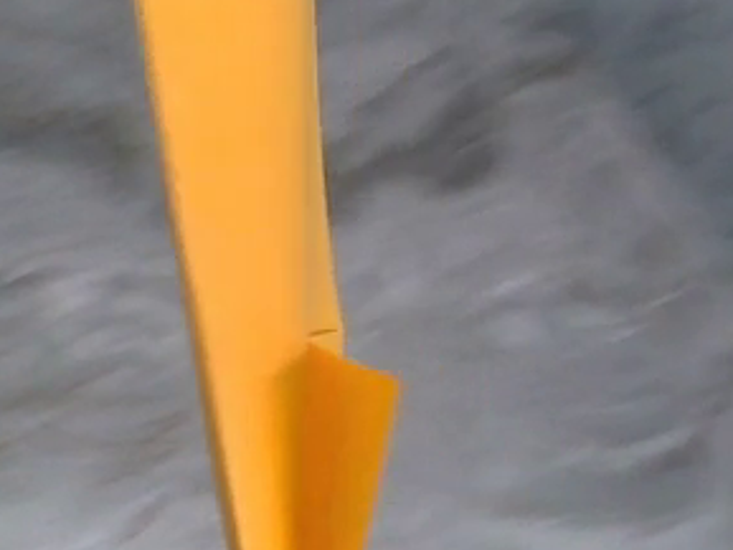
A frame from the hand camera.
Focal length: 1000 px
farther from camera: pixel <437, 252> or pixel <209, 525>?
=> pixel <437, 252>
delta depth pixel <693, 536> vs pixel <24, 404>? Round it.
=> 0.17 m
Tell me if pixel <123, 272> is beyond 0.2 m from the camera.
=> yes
Say the depth of pixel <82, 115>. Round it.
=> 0.43 m
